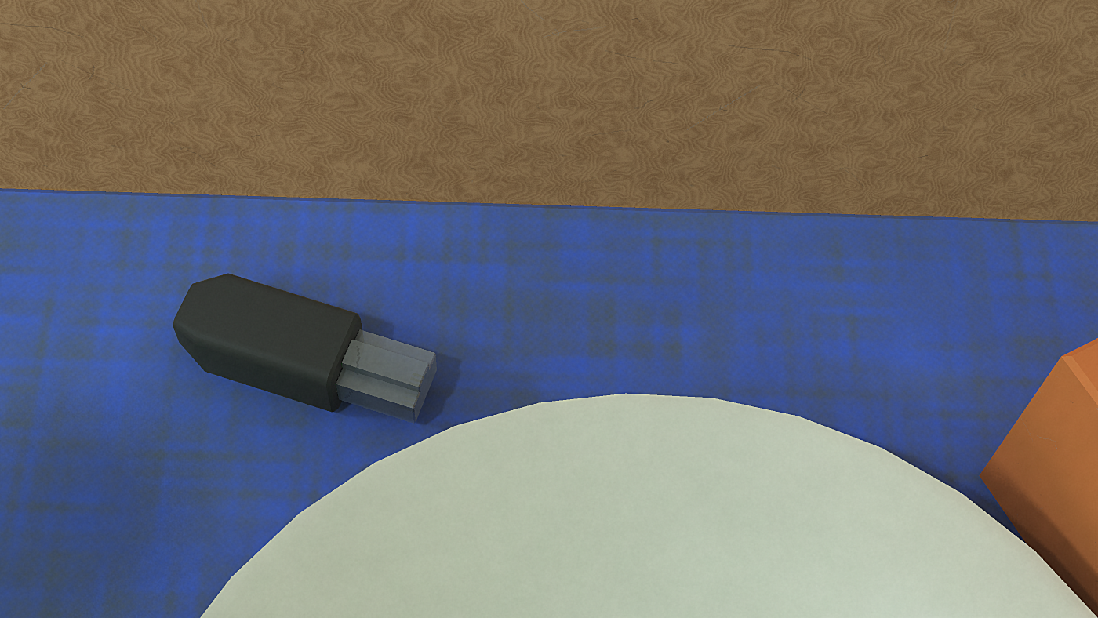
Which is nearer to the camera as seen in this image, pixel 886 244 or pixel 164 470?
pixel 164 470

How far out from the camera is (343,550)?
10.49 inches

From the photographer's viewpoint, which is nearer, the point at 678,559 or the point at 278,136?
the point at 678,559

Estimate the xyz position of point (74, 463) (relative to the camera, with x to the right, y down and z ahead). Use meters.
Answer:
(-0.085, 0.028, 0.293)

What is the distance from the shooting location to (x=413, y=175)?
35.68 inches

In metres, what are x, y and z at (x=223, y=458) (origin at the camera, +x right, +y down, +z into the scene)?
(-0.059, 0.027, 0.294)

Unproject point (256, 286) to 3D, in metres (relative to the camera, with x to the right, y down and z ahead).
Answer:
(-0.053, -0.004, 0.294)

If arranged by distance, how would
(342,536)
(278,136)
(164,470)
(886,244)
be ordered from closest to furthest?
(342,536) < (164,470) < (886,244) < (278,136)

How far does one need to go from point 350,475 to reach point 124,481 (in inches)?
1.59

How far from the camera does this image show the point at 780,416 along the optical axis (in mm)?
276

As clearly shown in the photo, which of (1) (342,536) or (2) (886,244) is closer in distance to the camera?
(1) (342,536)

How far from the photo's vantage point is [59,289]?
0.309m

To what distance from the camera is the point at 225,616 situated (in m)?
0.257

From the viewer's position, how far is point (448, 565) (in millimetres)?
272

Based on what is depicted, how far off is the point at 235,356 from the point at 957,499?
127mm

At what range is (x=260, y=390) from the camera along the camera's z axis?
301 millimetres

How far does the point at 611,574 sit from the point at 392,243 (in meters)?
0.081

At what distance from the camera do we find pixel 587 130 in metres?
0.865

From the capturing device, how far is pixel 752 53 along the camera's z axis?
0.803 metres

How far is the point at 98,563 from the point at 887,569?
136 millimetres

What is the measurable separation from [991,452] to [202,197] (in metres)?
0.159

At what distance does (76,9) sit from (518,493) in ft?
1.906

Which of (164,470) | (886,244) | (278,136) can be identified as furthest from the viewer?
(278,136)
